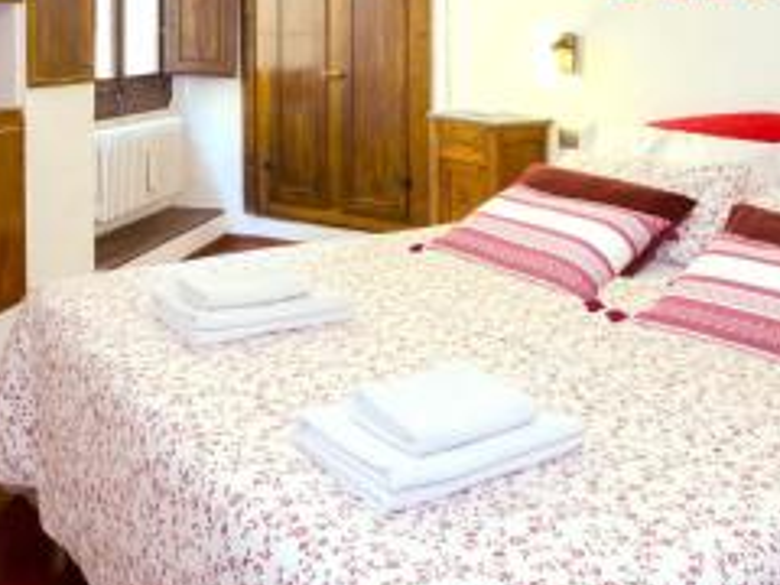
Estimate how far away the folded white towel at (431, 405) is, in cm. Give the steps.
Edges: (366, 426), (525, 392)
Physical size ≈ 25.6 cm
Size in the image = √((525 − 366)² + (426 − 392)²) = 163 px
Focal length ≈ 1000 px
Distance from the camera = focal length × physical size ÷ size in the image = 1000 × 25.6 ÷ 163 = 157.1 cm
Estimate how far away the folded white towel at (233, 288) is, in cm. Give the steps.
Edges: (175, 291), (309, 286)
Physical size ≈ 30.1 cm
Size in the image = √((309 − 175)² + (291 − 286)²) = 134 px
Distance from the camera = focal length × physical size ÷ size in the image = 1000 × 30.1 ÷ 134 = 224.6 cm
